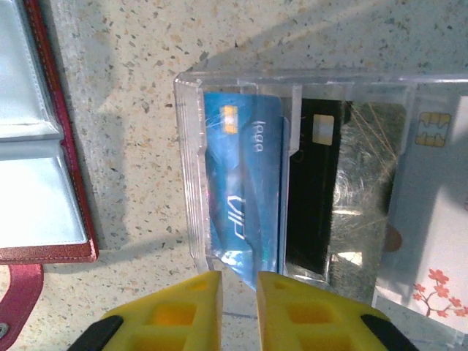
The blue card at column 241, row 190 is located 4 centimeters from the end effector's fingertips.
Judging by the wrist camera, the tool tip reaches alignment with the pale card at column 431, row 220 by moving up.
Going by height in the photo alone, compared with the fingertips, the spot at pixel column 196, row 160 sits higher.
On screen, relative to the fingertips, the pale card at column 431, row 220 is higher.
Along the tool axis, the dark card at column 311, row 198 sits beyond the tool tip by 3 centimeters.
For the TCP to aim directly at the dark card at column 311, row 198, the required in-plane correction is 3 centimeters right and 2 centimeters up.
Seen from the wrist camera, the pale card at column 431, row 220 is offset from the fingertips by 7 centimeters right.
